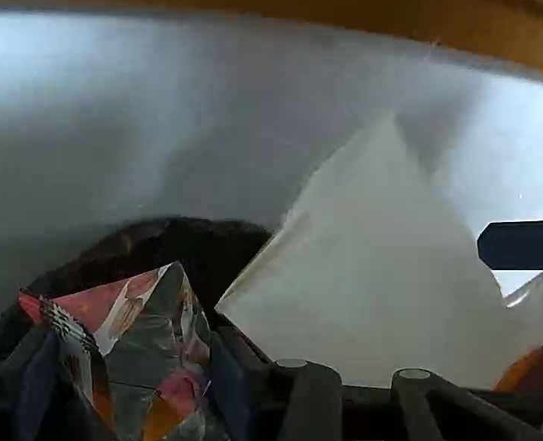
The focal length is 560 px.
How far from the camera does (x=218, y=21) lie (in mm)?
223

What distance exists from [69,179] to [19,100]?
0.213ft

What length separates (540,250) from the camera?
0.201 m

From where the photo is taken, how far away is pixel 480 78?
0.977 ft

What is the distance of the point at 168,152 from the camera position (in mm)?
288

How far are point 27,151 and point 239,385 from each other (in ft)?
0.664

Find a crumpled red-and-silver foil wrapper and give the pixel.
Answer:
(136, 353)

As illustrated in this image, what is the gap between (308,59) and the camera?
0.256 m

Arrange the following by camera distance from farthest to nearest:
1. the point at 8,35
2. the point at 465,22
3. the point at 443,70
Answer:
1. the point at 443,70
2. the point at 465,22
3. the point at 8,35

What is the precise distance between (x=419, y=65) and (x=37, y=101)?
0.623 ft

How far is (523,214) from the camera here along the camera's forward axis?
466 millimetres

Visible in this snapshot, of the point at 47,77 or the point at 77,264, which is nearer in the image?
the point at 47,77

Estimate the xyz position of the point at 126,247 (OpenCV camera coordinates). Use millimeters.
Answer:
(-85, 16, 325)

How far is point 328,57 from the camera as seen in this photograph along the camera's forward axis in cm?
25.9

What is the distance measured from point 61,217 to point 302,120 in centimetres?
15.0

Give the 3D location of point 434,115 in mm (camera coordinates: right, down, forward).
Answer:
(97, -59, 317)

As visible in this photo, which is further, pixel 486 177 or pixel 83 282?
pixel 486 177

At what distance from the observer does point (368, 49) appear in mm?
259
